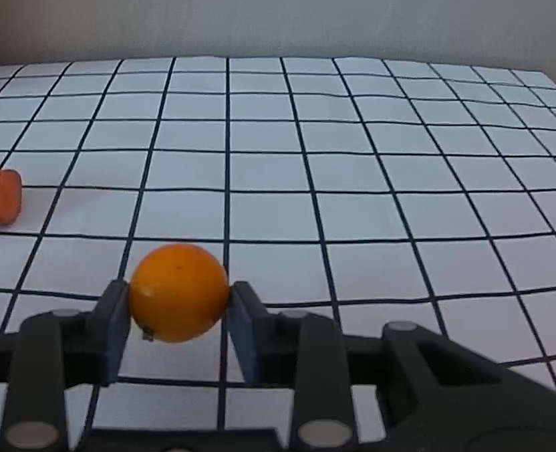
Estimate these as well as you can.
- Tell me how far into the scene the spot at pixel 43,45 sits, measured from the camera. Measure in mm. Return JSON.
- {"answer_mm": 411}
- quick check: the spot at pixel 12,154 or the spot at pixel 379,297 closer to cam? Return JSON.
- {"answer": "spot at pixel 379,297"}
- Tell me: the spot at pixel 176,137 or the spot at pixel 295,294, which is nearer the camera? Return JSON.
- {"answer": "spot at pixel 295,294"}
- Please report the distance between the lens and the spot at pixel 303,414. Measure in mm. Return JSON.
- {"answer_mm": 67}
- what is distance between the spot at pixel 303,414 and the spot at pixel 379,297
Measure in mm. Return JSON.
- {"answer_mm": 164}
- depth from camera for the spot at pixel 339,380
Measure in mm. Return JSON.
- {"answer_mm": 77}
